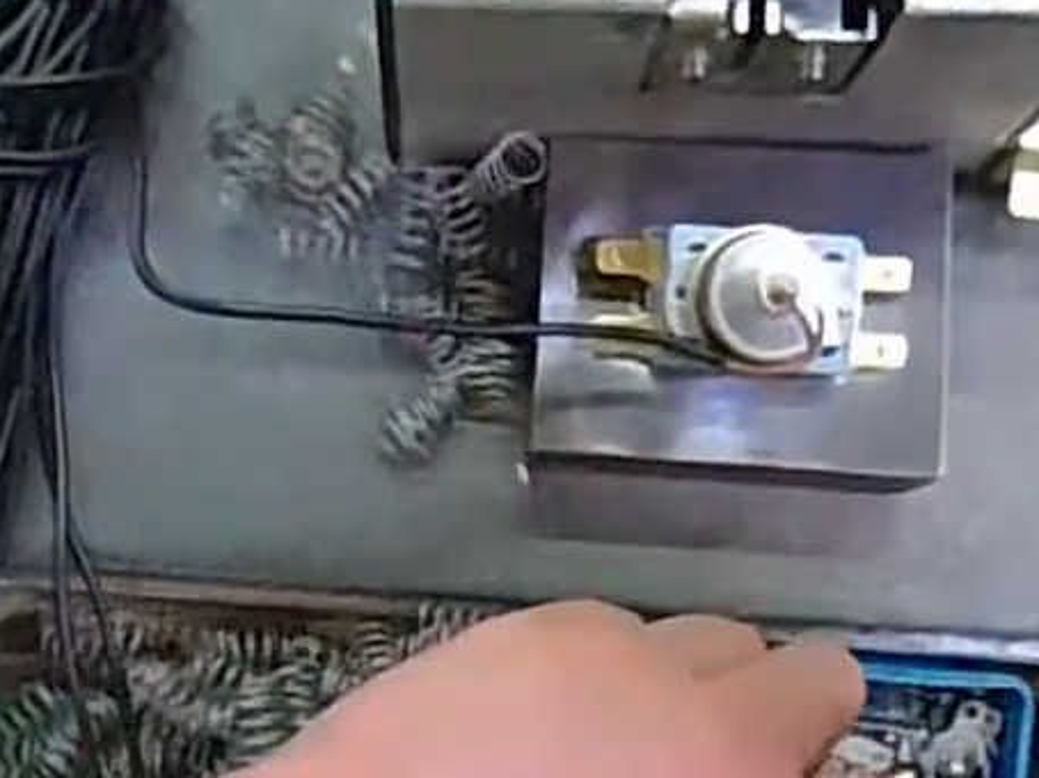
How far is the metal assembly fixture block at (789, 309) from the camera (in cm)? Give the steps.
Endpoints: (540, 314), (950, 314)
Physical span ≈ 8.6 cm
Span in pixels = 950 - 540 = 410 px
Focal length ≈ 1430 px
Distance = focal length × physical span / span in pixels = 1430 × 8.6 / 410 = 30.0 cm
